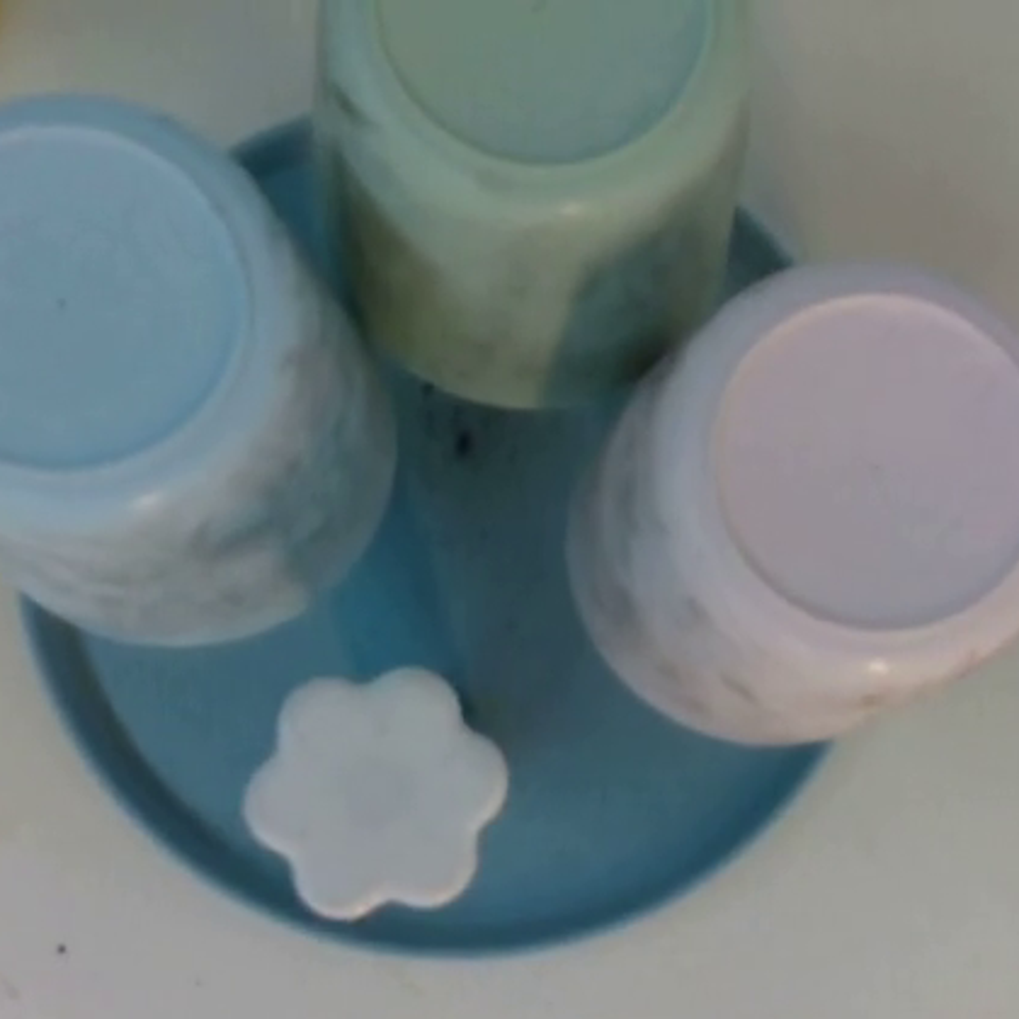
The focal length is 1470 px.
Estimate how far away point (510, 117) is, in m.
0.196
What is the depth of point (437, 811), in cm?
20.1
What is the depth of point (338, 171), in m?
0.212
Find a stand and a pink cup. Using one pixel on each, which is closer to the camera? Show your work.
Stand: pixel (571, 823), depth ≈ 34.0 cm
Pink cup: pixel (874, 459), depth ≈ 19.6 cm
Depths: 19.6 < 34.0
Closer to the camera: pink cup
